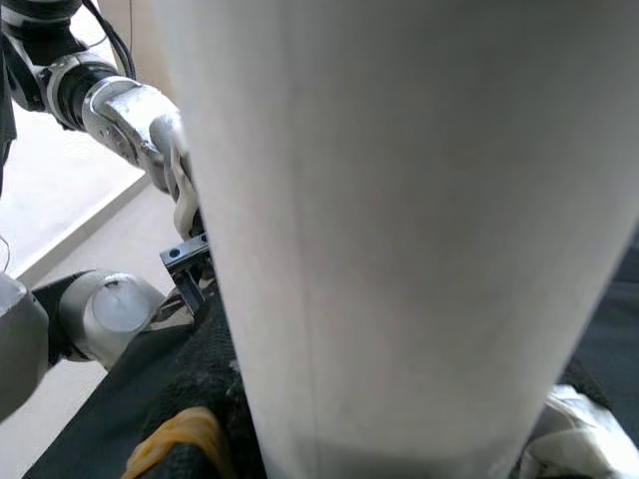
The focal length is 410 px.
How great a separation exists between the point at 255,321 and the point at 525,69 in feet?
0.148

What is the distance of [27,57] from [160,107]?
11.9 centimetres

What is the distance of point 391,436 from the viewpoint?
6.1 centimetres

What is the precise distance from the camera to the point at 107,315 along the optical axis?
14.67 inches

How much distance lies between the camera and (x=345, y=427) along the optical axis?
0.199ft

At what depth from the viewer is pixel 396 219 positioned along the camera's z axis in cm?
4.4

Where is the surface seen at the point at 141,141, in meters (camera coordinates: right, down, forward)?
(-0.128, -0.067, 0.288)

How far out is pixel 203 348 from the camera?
2.65 inches

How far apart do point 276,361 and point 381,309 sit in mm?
20

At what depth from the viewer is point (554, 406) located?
2.55 inches

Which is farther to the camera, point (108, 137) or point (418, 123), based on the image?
point (108, 137)

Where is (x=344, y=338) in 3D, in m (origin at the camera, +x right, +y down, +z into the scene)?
(0.003, 0.014, 0.053)

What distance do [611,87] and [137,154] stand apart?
310 mm

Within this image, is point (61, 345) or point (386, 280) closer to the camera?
point (386, 280)

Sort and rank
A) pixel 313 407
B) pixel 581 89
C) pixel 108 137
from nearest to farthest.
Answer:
1. pixel 581 89
2. pixel 313 407
3. pixel 108 137

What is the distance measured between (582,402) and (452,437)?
2.3 centimetres

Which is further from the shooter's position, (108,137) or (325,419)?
(108,137)

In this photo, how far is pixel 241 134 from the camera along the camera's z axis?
0.148 ft

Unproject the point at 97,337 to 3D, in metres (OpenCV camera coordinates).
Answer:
(-0.202, 0.094, 0.365)

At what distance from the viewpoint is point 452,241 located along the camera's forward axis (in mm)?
44

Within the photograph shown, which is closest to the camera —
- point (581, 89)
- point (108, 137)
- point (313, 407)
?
point (581, 89)

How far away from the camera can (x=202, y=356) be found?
66mm

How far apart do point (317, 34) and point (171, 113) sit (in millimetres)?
294
